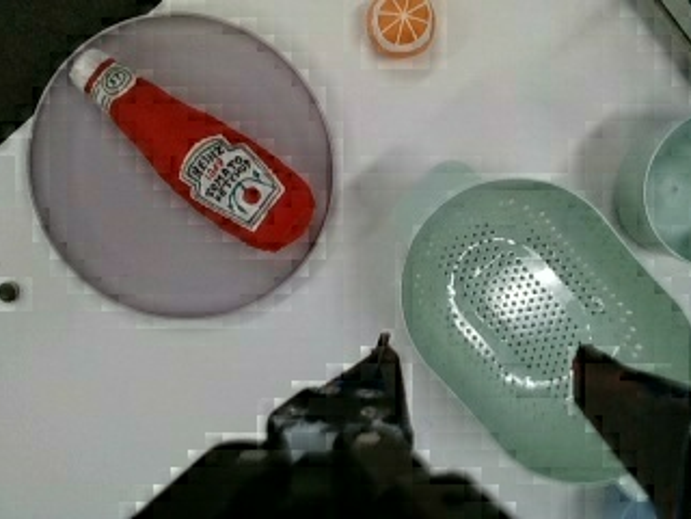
**From the camera's point of view, which is nearer: point <368, 414> or point <527, 353>?**
The nearer to the camera, of point <368, 414> and point <527, 353>, is point <368, 414>.

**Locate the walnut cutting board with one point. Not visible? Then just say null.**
null

**Give a pixel on the red ketchup bottle, and its distance along the optical axis in inches. Not visible? Then just say null.**
<206, 178>, 20 inches

